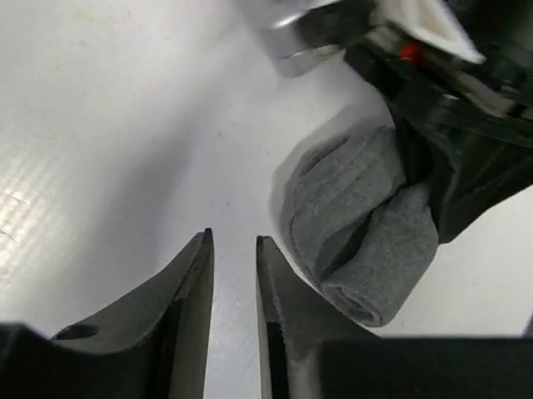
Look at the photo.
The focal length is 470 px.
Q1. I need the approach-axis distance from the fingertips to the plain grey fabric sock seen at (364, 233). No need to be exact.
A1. Roughly 6 cm ahead of the tips.

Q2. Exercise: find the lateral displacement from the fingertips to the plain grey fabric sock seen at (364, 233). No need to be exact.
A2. Approximately 6 cm to the right.

